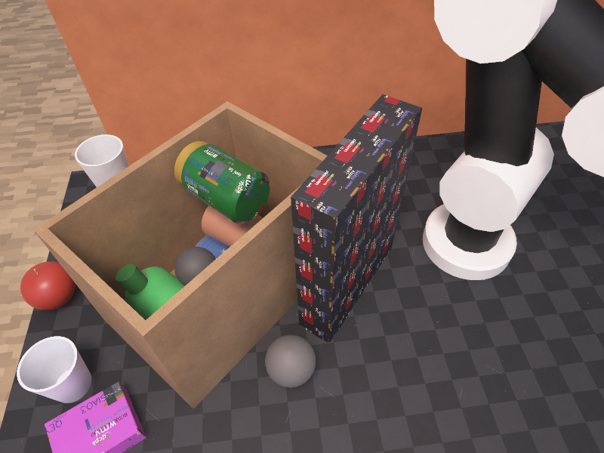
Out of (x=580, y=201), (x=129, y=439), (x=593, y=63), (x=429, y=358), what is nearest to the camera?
(x=593, y=63)

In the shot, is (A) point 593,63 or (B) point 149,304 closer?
(A) point 593,63

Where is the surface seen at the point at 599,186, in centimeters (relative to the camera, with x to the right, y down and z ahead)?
(53.8, -7.2, 82.1)

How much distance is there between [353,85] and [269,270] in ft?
2.297

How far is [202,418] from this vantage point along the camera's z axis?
1.924 ft

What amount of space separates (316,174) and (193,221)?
30.8 cm

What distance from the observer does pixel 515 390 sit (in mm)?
598

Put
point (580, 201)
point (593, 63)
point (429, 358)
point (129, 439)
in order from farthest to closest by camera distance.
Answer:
point (580, 201) > point (429, 358) > point (129, 439) > point (593, 63)

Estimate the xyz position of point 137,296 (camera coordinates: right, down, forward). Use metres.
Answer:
(-0.222, 0.094, 0.613)

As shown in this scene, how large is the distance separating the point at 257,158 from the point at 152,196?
15.9 cm

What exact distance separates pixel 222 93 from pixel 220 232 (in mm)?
558

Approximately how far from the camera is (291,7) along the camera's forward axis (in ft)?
3.103

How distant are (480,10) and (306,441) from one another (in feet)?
1.714

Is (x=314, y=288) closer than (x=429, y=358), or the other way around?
(x=314, y=288)

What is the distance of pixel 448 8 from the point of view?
1.507 feet

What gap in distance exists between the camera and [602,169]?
0.494 m

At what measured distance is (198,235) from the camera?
0.733 metres

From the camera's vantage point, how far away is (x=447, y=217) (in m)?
0.740

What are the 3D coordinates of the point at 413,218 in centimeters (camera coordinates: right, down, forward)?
(19.3, -1.4, 78.6)

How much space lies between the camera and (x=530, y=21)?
0.418 metres

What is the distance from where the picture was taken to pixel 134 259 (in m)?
0.643

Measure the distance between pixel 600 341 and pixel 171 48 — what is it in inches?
37.63
